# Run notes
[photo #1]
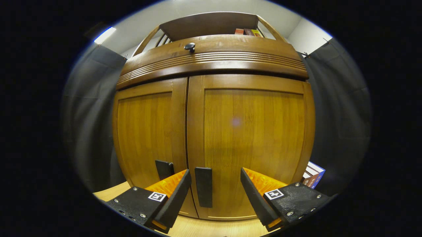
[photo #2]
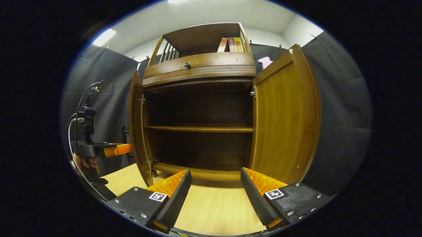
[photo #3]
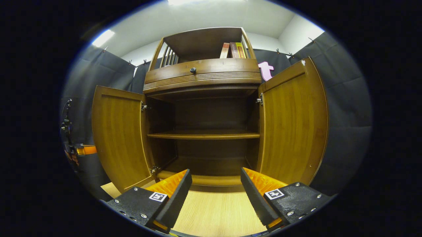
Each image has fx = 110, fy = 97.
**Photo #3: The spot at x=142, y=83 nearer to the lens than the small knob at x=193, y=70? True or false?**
false

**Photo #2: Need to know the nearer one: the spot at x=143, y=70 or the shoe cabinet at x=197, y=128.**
That would be the shoe cabinet at x=197, y=128.

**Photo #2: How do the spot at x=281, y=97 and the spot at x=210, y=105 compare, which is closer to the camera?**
It's the spot at x=281, y=97.

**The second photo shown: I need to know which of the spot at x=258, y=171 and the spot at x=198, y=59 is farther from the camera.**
The spot at x=198, y=59, it's more distant.

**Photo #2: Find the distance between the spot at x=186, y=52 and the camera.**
Somewhere near 0.808 metres.

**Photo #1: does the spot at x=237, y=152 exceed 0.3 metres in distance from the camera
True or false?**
false

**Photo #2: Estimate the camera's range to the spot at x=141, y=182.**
The camera is 0.469 metres from the spot at x=141, y=182.

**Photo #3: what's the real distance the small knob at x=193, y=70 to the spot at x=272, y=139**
Best guess: 0.439 metres.

